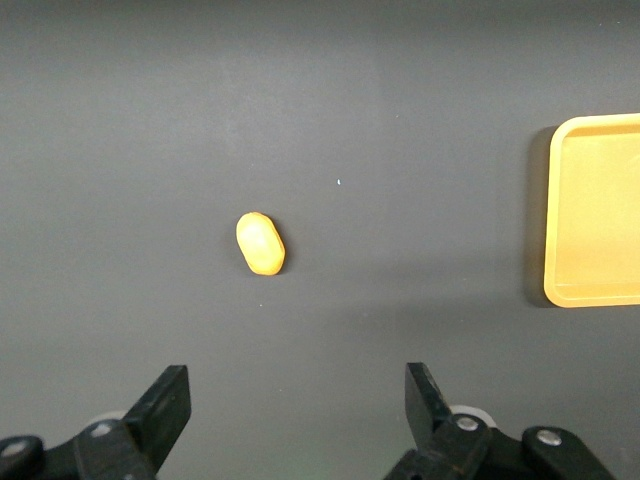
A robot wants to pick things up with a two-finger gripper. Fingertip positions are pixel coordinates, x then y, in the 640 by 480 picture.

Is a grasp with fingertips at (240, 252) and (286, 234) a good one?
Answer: Yes

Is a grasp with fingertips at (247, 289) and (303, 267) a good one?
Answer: No

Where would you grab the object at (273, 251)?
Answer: [[238, 251], [286, 233]]

